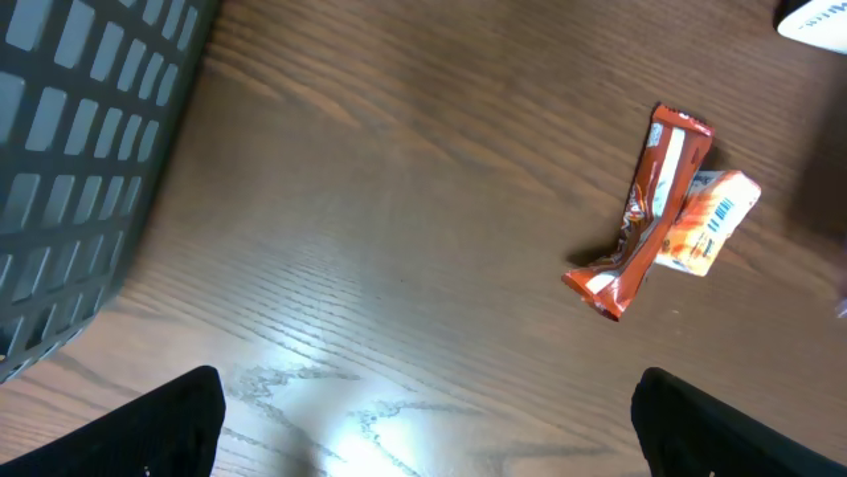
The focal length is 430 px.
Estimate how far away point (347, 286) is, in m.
0.333
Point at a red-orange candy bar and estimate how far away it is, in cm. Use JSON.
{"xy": [606, 282], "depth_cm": 31.2}
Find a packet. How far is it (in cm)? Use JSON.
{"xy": [721, 198], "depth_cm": 29.6}
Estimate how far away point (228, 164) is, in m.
0.319
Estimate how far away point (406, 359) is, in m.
0.342
